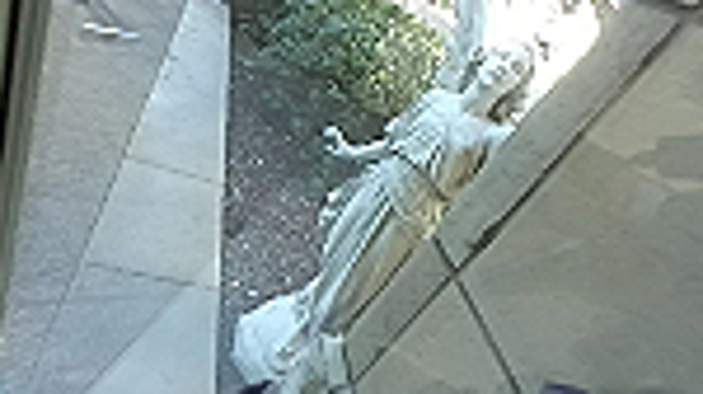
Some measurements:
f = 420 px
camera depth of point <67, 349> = 44.2 in
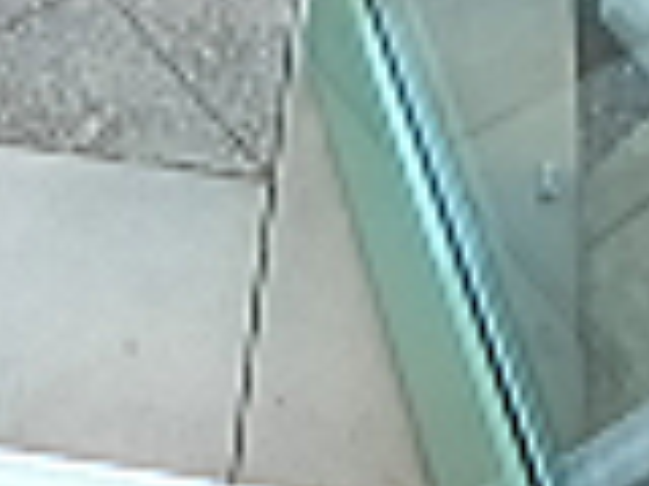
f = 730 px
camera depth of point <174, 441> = 41.0 in
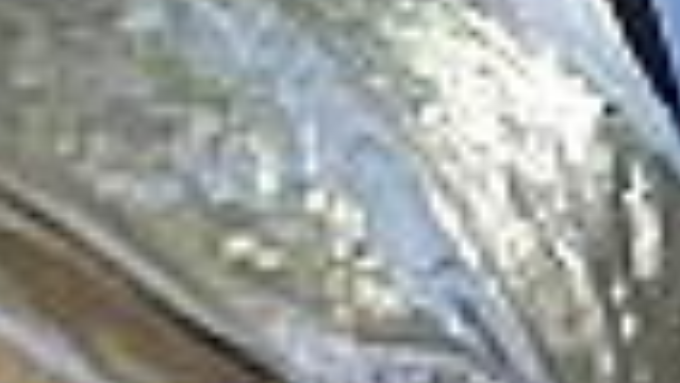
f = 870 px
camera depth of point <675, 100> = 21.0 in
